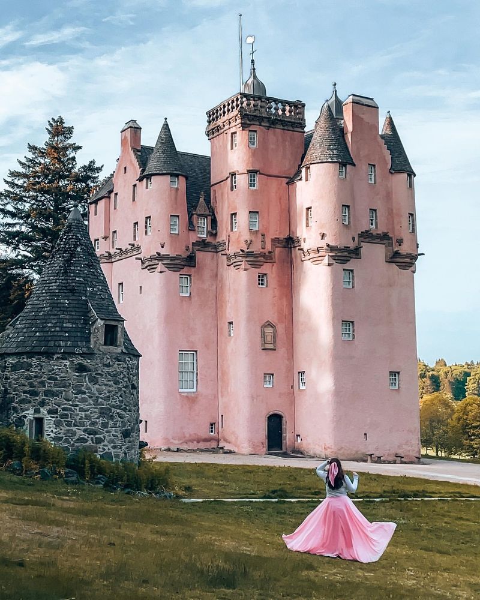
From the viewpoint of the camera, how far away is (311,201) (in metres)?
43.5

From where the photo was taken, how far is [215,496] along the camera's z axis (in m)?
23.5

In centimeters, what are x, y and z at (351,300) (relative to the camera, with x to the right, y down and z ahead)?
(575, 2, 4312)

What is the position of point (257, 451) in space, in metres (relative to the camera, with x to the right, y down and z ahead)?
(0.88, 7.77, 43.03)

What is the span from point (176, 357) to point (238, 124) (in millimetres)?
12902

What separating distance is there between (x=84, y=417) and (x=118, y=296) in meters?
24.9

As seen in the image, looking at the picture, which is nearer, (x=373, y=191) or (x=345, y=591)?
(x=345, y=591)

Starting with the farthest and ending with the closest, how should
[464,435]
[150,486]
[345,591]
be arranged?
1. [464,435]
2. [150,486]
3. [345,591]

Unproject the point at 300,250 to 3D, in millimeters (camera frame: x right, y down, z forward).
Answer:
(3194, -2622, 44438)

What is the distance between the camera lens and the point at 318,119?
148ft

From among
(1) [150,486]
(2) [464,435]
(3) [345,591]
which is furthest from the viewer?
(2) [464,435]

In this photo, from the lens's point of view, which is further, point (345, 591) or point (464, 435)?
point (464, 435)

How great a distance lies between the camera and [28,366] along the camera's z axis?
2475cm

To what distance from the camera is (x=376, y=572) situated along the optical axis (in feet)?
46.4

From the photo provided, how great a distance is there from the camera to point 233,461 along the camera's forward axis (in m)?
37.6

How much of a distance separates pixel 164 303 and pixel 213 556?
3132cm

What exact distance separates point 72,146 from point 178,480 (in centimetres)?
3546

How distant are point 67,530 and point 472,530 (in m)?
10.3

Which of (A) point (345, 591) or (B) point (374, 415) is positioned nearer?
(A) point (345, 591)

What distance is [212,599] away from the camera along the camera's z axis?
11.7m

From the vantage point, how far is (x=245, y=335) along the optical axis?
43719mm

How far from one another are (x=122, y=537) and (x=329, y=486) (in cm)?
378

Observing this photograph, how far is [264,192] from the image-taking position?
147 feet
